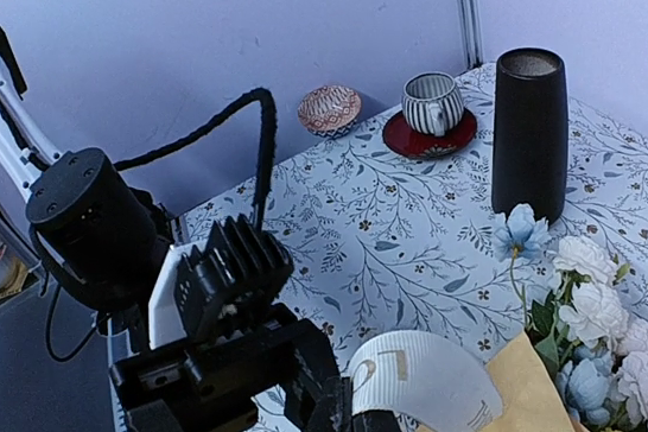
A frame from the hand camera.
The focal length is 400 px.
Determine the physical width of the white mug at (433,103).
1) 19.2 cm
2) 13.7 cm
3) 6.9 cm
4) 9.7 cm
4
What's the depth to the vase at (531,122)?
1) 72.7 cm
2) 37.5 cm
2
